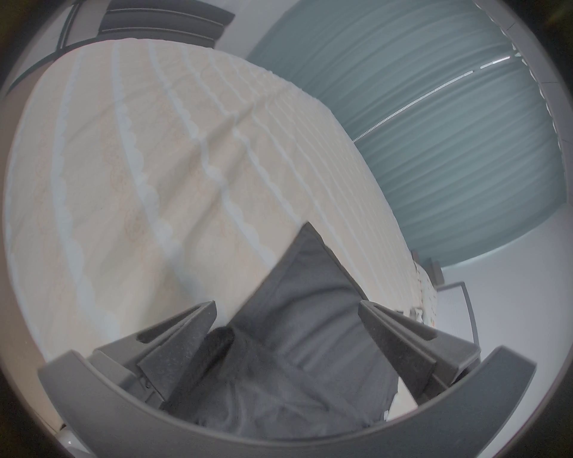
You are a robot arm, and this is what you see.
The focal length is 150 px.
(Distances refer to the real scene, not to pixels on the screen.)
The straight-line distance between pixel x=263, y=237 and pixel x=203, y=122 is 17.4 cm.
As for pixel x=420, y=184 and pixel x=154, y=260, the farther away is pixel x=420, y=184.
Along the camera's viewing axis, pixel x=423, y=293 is 87.8 cm out.
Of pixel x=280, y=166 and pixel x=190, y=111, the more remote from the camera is pixel x=280, y=166.
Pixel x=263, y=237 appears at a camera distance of 17.6 cm.
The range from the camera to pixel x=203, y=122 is 16.6 cm.
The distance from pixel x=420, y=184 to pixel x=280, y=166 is 153.7 cm.
